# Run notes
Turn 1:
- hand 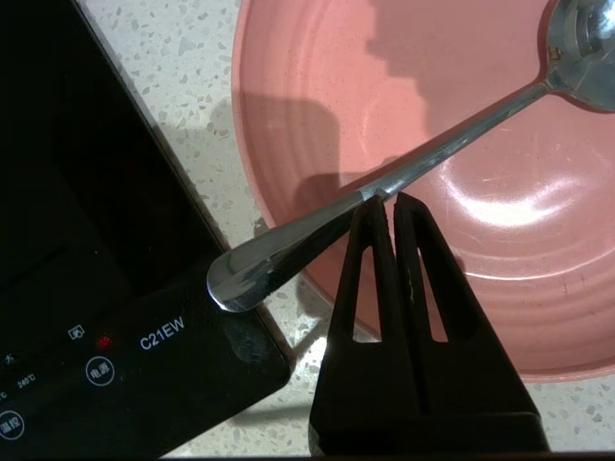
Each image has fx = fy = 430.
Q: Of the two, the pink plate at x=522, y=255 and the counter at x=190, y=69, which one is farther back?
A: counter
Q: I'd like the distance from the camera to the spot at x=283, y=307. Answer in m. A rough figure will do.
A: 0.18
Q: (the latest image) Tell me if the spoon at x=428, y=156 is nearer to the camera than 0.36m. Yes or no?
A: yes
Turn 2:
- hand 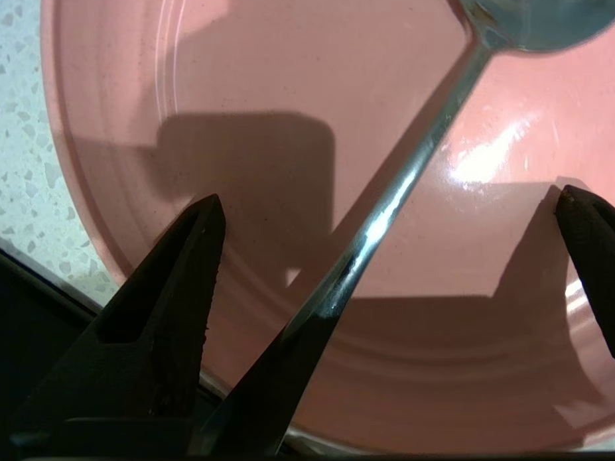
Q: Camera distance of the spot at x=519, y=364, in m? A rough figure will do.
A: 0.12
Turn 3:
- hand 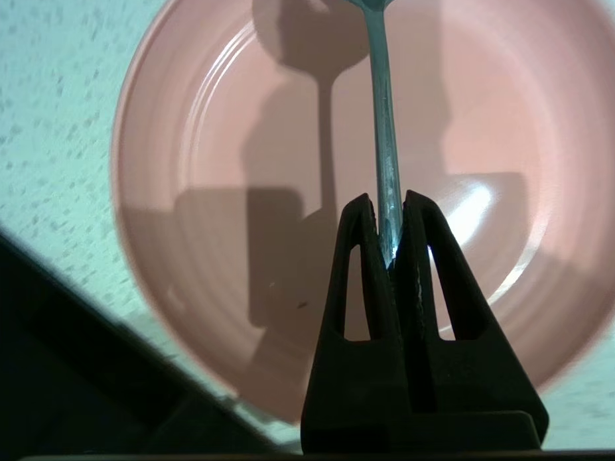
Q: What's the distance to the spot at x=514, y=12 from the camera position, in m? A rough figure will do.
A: 0.16
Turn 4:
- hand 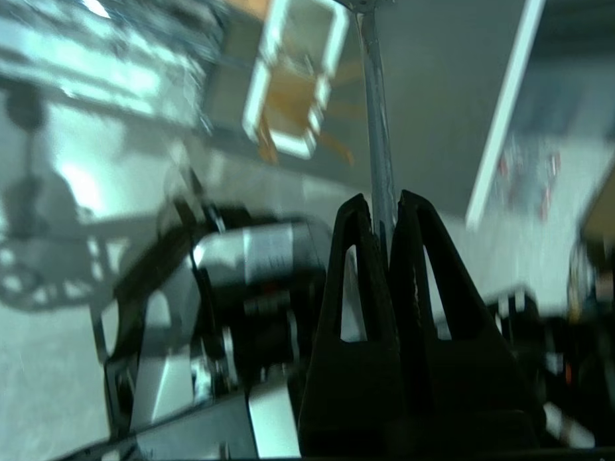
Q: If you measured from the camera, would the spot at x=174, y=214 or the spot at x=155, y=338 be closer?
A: spot at x=155, y=338
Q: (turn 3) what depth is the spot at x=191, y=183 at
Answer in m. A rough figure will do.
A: 0.18
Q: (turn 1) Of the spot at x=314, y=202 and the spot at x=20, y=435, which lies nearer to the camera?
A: spot at x=314, y=202
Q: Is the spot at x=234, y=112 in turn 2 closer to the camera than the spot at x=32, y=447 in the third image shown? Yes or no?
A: yes
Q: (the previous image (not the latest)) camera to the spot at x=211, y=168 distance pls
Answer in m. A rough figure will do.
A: 0.18
